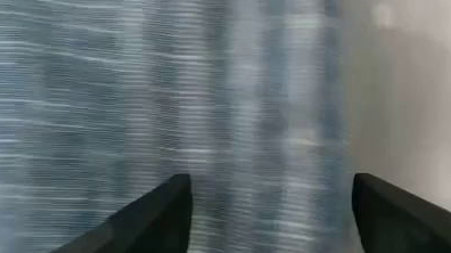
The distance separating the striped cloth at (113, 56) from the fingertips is 6 cm.
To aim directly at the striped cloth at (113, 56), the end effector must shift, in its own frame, up.
